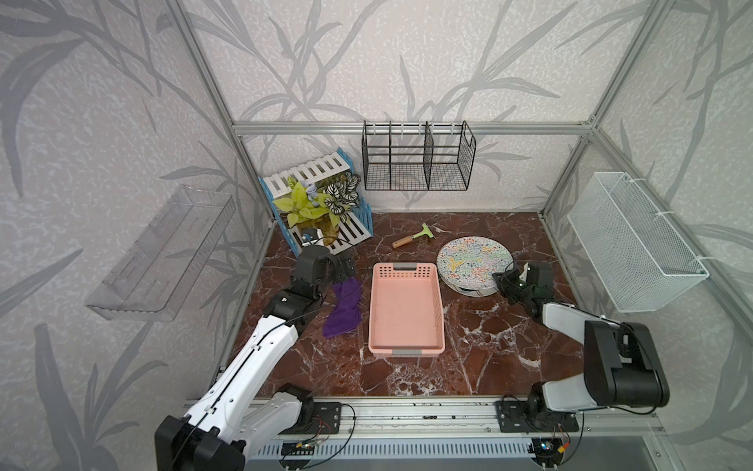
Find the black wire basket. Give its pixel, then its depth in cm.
(395, 156), 106.2 cm
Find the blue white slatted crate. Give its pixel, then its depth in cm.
(273, 185), 92.6 cm
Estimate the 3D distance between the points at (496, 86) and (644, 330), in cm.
74.6
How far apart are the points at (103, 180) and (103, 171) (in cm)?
1.8
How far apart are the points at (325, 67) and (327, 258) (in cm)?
59.5
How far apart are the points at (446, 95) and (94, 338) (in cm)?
103.2
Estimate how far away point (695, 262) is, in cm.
62.1
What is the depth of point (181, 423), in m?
0.388
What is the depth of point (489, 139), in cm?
102.8
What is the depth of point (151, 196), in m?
0.676
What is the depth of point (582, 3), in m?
0.731
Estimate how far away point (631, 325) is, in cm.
48.1
